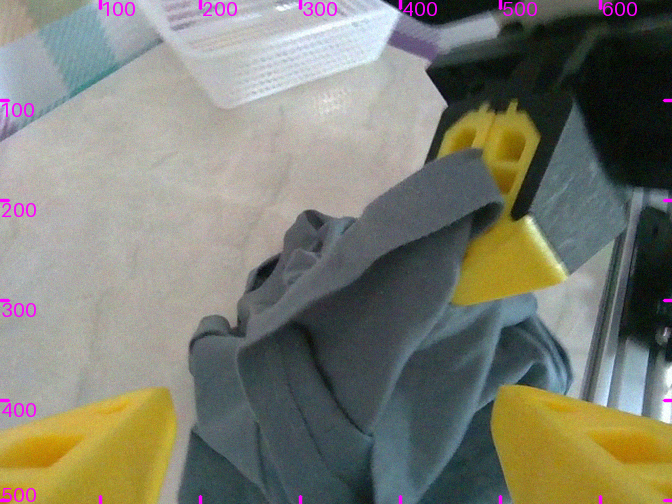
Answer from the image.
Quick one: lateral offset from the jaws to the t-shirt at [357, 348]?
0.4 inches right
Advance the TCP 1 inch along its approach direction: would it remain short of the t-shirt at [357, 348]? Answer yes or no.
Yes
